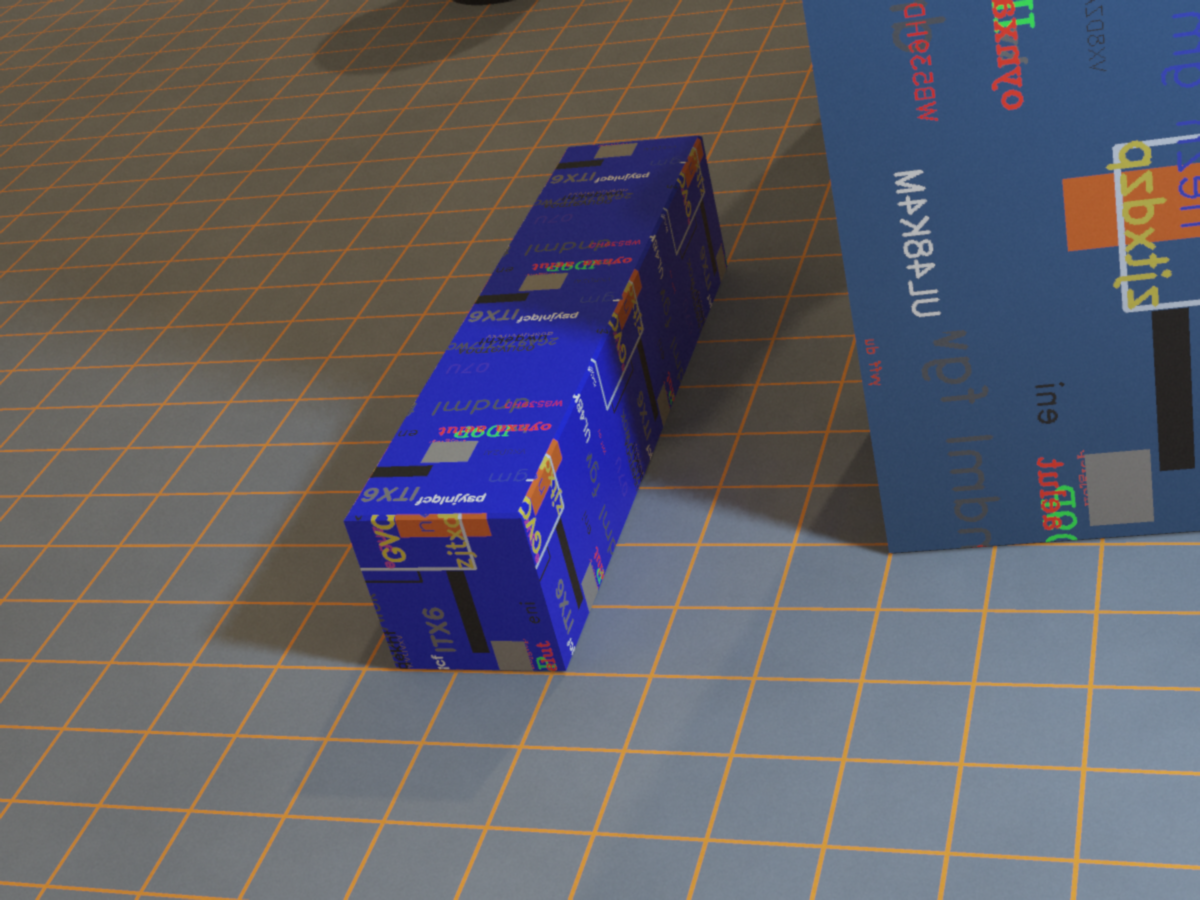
Range to the box @ <543, 415>? Answer in mm. Return JSON. -> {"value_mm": 384}
The box @ <543, 415> to the spot at pixel <96, 150>, how far? Answer in mm. Return JSON. -> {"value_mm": 384}
What is the direct line distance between the spot at pixel <875, 807> and the spot at pixel <1113, 4>? Answer in mm. Return JSON. -> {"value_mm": 149}
Depth of the spot at pixel <1113, 4> from the viewer? Answer in mm. Return JSON. -> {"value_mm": 311}
is the camera less than 170 millimeters away from the spot at pixel <1133, 383>
Return JSON. -> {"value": false}
How far does the camera sit from the spot at pixel <289, 142>? Answer in mm. Return JSON. -> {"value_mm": 665}
Does the camera see the spot at pixel <798, 219> at a greater distance than the spot at pixel <827, 788>? Return JSON. -> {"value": true}
Am I right that the spot at pixel <96, 150> is closer to the camera than the spot at pixel <875, 807>, or not? Return JSON. -> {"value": false}
